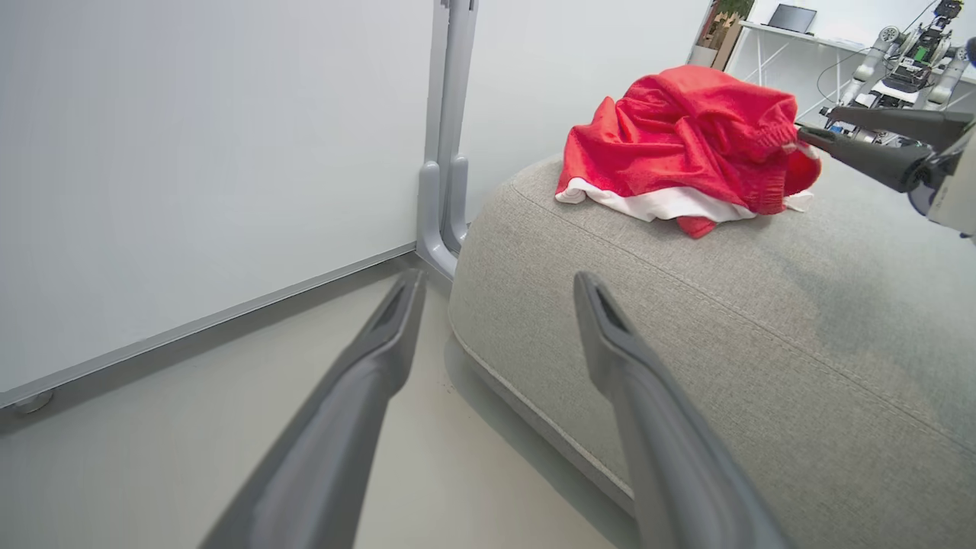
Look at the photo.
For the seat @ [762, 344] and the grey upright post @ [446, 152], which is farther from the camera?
grey upright post
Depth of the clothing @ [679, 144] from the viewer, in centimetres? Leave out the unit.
33.2
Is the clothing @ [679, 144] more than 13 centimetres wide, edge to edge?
yes
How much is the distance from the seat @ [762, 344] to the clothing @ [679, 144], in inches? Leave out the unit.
7.4
